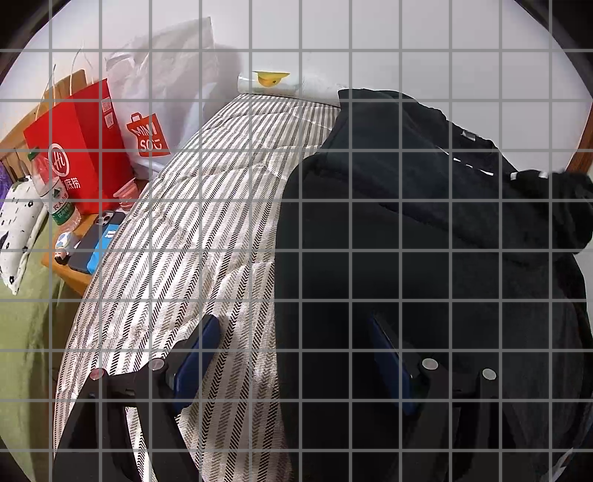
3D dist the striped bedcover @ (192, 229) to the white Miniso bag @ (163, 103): 11.7 in
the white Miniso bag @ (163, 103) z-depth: 10.4 in
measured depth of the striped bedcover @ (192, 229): 5.7 in
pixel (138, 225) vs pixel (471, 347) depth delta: 1.1 in
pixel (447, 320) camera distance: 4.8 in
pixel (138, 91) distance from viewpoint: 8.9 in
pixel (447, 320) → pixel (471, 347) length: 1.2 in
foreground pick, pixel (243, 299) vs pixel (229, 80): pixel (243, 299)
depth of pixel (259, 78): 11.7 in
